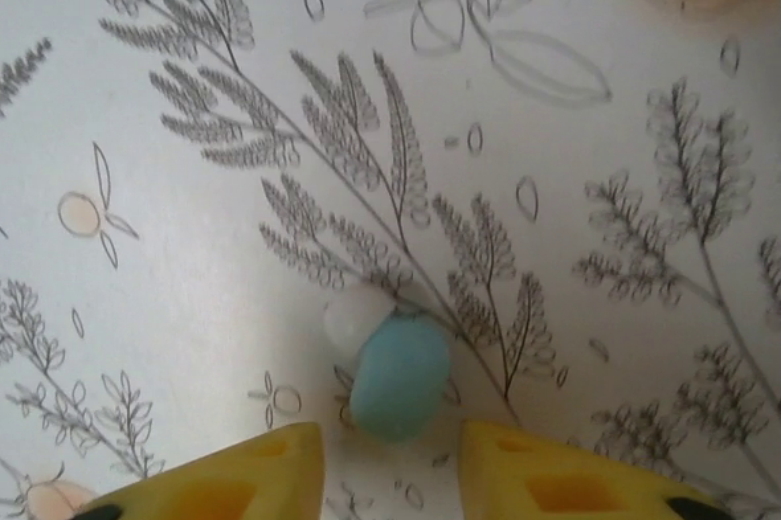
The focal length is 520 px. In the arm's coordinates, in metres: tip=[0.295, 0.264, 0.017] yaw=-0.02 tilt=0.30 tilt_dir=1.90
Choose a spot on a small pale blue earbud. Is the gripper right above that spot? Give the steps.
Small pale blue earbud: at (400, 377)
Spot straight below the gripper: (391, 445)
Offset right in the image ~ 0.002 m
Offset up in the image ~ 0.015 m
Image right, in the arm's axes = (cos(yaw), sin(yaw)) = (cos(-0.02), sin(-0.02)) = (1.000, -0.020)
Image up, in the arm's axes = (-sin(yaw), cos(yaw)) = (0.020, 1.000)
Move = offset right * image right + offset up * image up = 0.002 * (1.000, -0.020) + 0.015 * (0.020, 1.000) = (0.002, 0.015) m
Goal = tip + move = (0.295, 0.264) + (0.002, 0.015) = (0.297, 0.279) m
Length of the move = sqrt(0.002**2 + 0.015**2) = 0.015 m
Lined up (within 0.02 m)? 0.015 < 0.02, so yes
